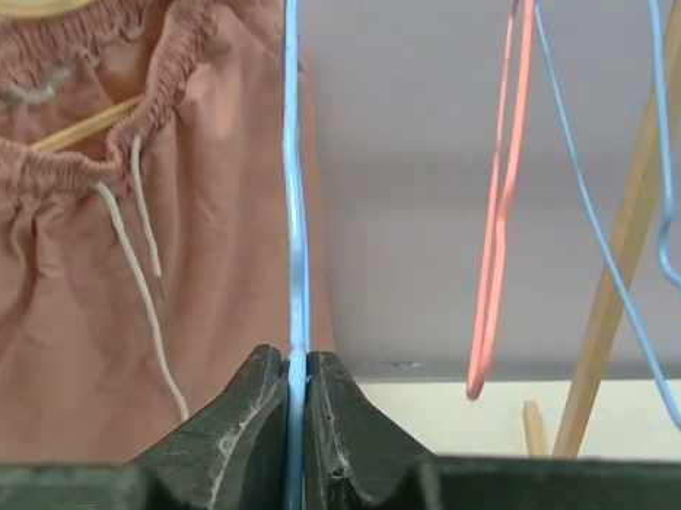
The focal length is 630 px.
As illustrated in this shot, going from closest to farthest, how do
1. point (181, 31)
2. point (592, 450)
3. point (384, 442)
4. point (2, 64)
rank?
point (384, 442)
point (2, 64)
point (181, 31)
point (592, 450)

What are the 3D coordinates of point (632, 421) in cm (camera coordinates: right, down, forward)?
(32.2, 18.6, 70.4)

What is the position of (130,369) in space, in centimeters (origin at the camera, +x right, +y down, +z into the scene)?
(-15.9, 8.6, 46.2)

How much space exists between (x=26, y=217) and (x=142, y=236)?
87 mm

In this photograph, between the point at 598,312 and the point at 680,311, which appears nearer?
the point at 598,312

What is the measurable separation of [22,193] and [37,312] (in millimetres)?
77

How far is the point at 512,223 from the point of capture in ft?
2.164

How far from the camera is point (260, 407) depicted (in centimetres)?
10.3

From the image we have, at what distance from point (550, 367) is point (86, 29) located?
629 millimetres

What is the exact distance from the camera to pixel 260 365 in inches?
5.05

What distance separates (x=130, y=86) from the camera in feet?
1.371

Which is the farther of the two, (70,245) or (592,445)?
(592,445)

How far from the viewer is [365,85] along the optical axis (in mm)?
578

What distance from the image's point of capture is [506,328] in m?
0.745

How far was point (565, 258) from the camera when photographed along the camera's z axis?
2.243 ft

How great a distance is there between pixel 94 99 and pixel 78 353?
6.64 inches

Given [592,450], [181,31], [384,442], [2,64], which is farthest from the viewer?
[592,450]

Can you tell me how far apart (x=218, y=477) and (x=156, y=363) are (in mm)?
424

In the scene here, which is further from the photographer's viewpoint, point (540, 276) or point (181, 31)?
point (540, 276)

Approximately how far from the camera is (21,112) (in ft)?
1.171

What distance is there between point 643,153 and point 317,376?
0.327 meters

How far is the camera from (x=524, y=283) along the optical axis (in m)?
0.705

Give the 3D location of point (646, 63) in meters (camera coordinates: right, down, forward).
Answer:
(0.263, -0.165, 0.565)
